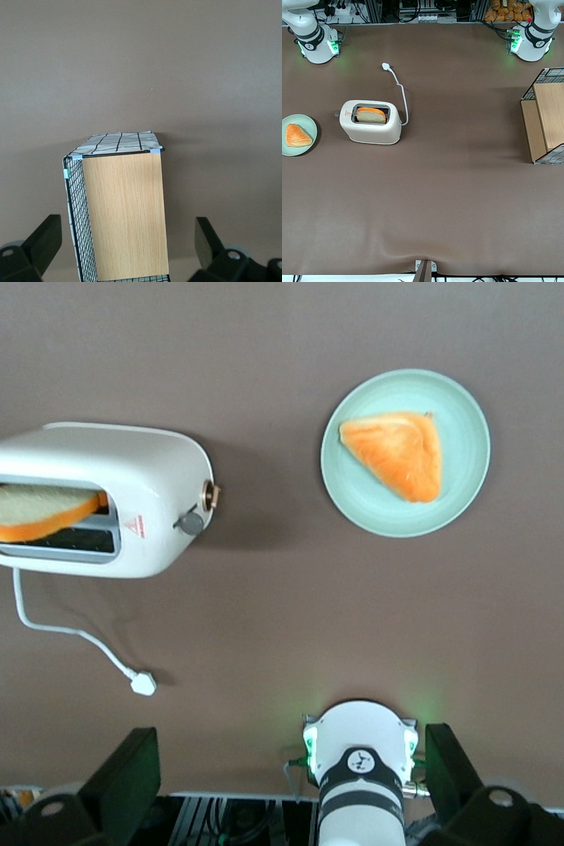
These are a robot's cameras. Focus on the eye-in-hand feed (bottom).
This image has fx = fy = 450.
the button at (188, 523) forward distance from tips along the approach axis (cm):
31.8
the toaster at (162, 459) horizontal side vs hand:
left
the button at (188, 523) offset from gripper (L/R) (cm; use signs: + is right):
-13.1
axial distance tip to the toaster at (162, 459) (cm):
33.6
